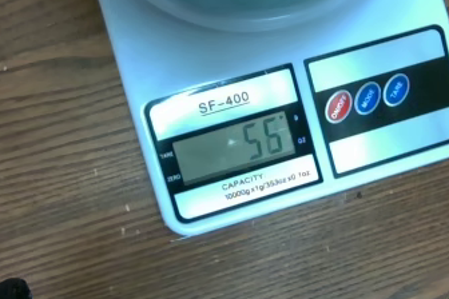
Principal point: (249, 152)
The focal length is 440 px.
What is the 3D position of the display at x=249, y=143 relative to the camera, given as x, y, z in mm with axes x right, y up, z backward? (0, 4, -195)
